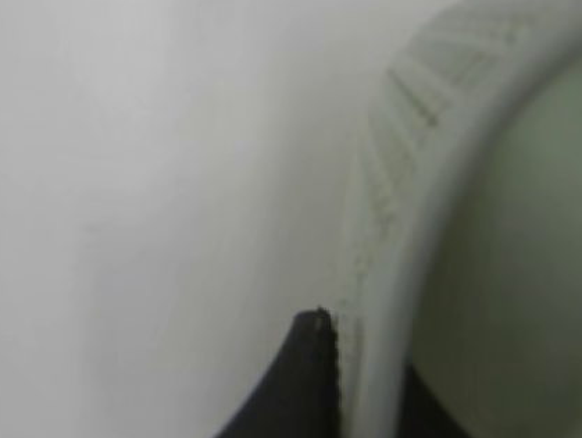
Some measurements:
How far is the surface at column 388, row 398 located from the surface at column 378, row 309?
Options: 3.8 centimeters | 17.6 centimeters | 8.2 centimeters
8.2 centimeters

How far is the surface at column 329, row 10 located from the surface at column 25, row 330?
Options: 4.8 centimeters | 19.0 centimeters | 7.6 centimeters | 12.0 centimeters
12.0 centimeters

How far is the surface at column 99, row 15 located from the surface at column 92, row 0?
0.4 centimeters

